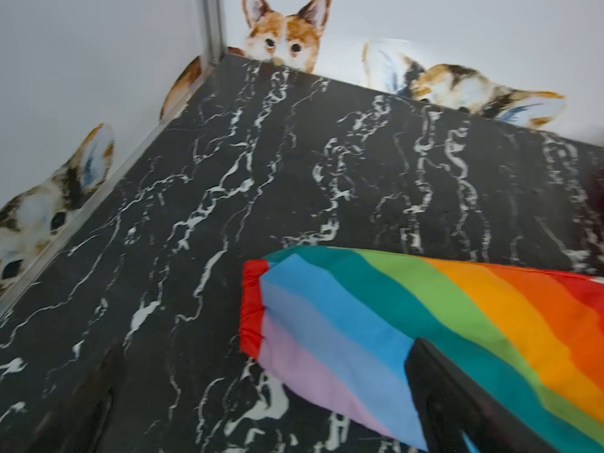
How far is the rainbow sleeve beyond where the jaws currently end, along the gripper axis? Approx. 9.3 centimetres.
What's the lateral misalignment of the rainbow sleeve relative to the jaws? 24.6 centimetres right.
